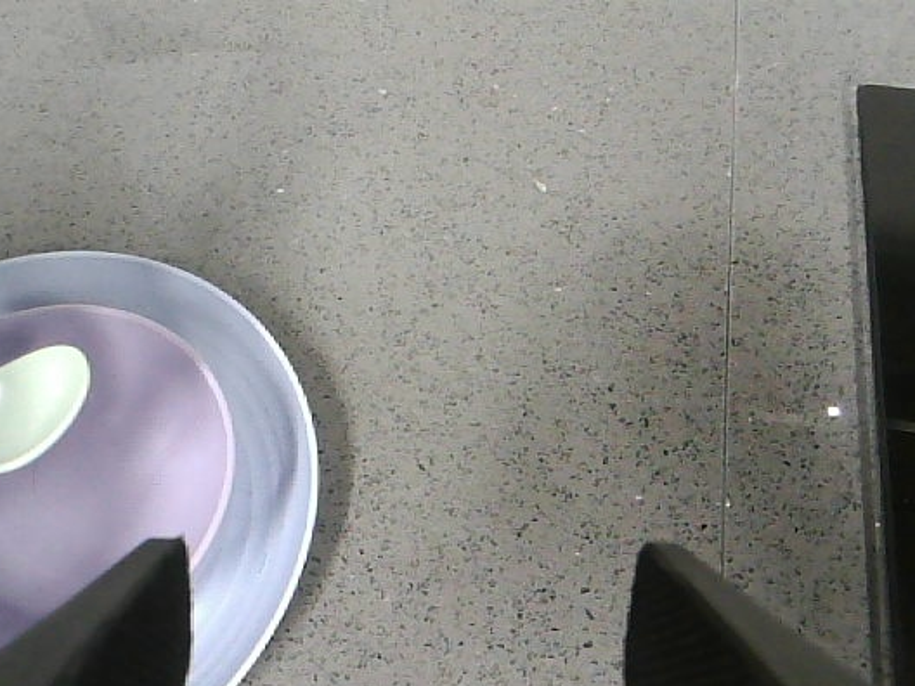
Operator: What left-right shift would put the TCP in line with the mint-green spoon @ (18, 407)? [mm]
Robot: 133 millimeters to the left
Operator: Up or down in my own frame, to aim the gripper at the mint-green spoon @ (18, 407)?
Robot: down
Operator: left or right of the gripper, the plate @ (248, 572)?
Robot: left
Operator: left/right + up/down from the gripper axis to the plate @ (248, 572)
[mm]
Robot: 62 millimeters to the left, 111 millimeters down
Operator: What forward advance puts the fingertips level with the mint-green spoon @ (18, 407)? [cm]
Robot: 17.0 centimeters
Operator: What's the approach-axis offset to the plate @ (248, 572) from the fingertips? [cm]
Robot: 17.8 centimeters
